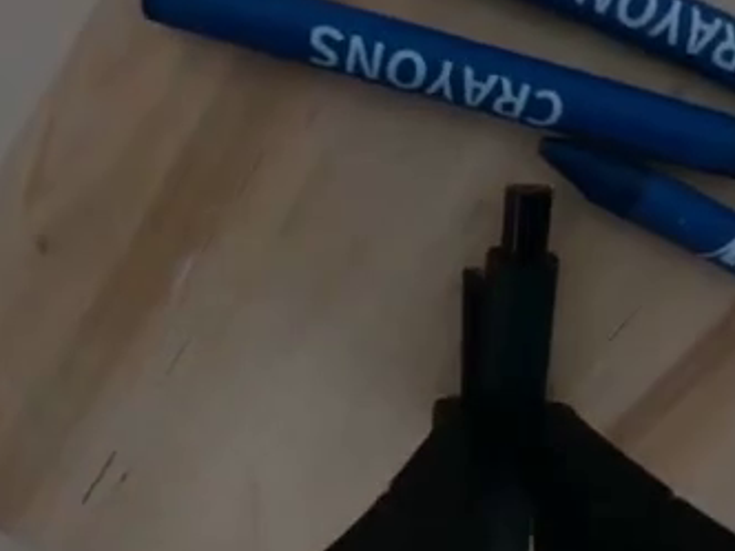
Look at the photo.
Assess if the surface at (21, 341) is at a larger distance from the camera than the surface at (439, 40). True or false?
True.

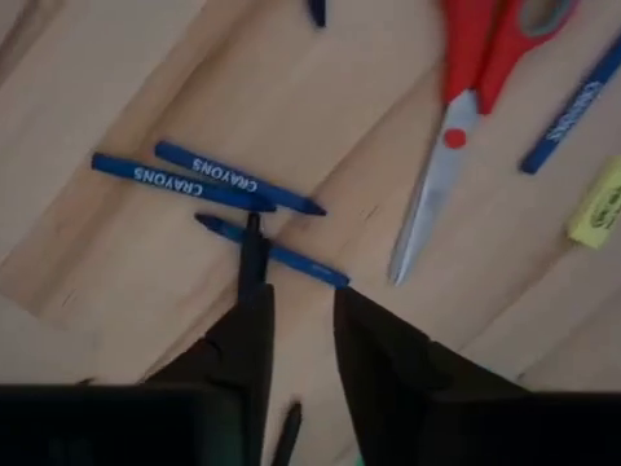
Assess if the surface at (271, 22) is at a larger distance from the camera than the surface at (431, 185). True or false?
False.

